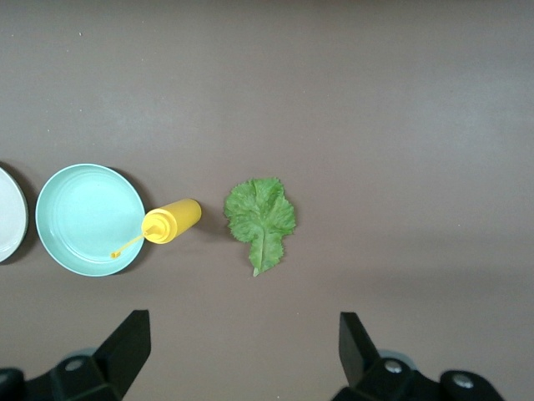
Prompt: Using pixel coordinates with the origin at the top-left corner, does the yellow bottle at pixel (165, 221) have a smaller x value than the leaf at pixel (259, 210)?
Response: Yes.

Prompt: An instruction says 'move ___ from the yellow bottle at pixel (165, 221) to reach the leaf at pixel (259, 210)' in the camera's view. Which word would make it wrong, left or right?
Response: Left.

